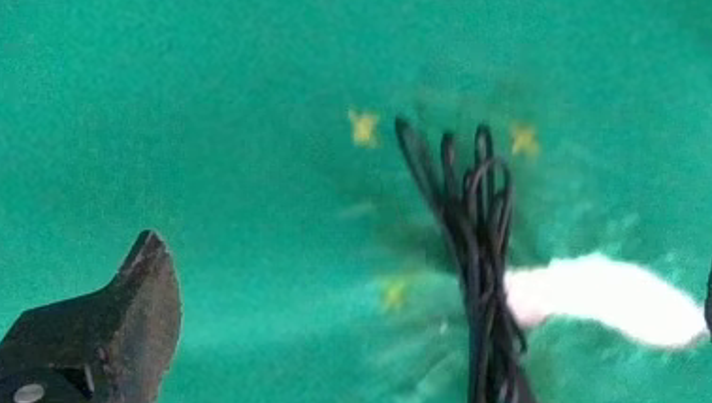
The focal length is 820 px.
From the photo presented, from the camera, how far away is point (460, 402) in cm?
31.5

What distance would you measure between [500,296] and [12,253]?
185mm

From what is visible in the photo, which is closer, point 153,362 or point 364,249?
point 153,362

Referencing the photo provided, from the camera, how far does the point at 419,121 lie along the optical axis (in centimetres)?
34.1

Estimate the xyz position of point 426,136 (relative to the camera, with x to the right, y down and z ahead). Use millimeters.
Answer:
(29, -27, 340)

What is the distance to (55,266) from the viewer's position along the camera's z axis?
308 mm

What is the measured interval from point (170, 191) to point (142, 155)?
1.8cm

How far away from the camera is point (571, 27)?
1.184 feet

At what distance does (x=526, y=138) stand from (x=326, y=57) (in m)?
0.090

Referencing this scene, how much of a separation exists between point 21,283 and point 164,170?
0.218ft

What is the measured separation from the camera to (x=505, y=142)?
34.3 cm

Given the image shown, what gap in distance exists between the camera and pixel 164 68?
332mm

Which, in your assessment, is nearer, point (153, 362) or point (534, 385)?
point (153, 362)

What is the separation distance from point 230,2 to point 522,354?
18.6cm

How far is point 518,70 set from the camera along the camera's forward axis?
35.2 centimetres

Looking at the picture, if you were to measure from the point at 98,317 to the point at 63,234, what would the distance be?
20.6cm

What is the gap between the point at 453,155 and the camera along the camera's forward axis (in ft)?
1.110

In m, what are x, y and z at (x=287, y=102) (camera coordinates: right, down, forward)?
(-0.028, -0.040, 0.335)

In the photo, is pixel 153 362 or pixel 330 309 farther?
pixel 330 309

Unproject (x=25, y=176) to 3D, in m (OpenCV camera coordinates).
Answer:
(-0.125, -0.010, 0.315)

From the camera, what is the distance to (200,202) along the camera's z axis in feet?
1.053
